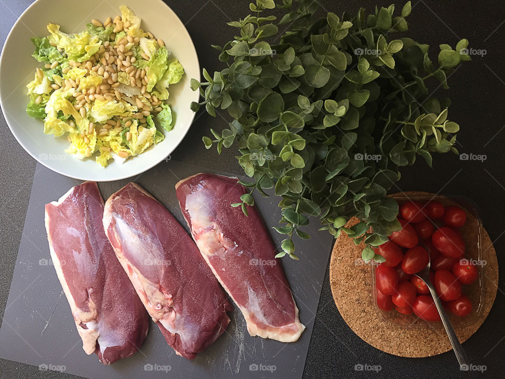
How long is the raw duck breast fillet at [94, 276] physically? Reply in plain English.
The length of the raw duck breast fillet at [94, 276] is about 199mm.

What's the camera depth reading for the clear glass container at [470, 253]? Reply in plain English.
The camera is separated from the clear glass container at [470, 253] by 675mm.

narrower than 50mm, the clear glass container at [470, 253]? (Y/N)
N

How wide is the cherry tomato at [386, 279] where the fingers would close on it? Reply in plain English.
The cherry tomato at [386, 279] is roughly 24mm across.

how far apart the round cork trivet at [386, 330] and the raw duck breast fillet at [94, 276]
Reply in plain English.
Going straight from the round cork trivet at [386, 330] to the raw duck breast fillet at [94, 276] covers 337mm.

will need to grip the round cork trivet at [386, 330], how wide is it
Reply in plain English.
The round cork trivet at [386, 330] is roughly 180mm across.

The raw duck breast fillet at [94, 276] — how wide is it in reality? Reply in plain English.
The estimated width of the raw duck breast fillet at [94, 276] is 71mm.

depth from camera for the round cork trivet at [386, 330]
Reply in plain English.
The depth of the round cork trivet at [386, 330] is 685mm.

